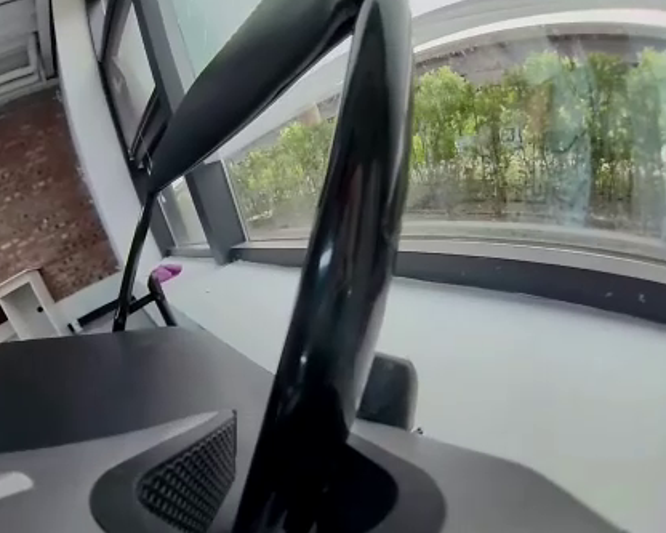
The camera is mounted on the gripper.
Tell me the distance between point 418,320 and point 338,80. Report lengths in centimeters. 44.6
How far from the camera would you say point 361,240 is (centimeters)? 6.6
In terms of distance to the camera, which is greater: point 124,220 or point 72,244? point 72,244
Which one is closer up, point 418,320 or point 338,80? point 418,320
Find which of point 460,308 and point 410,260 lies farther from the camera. point 410,260
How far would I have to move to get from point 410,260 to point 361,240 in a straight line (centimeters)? 37.4
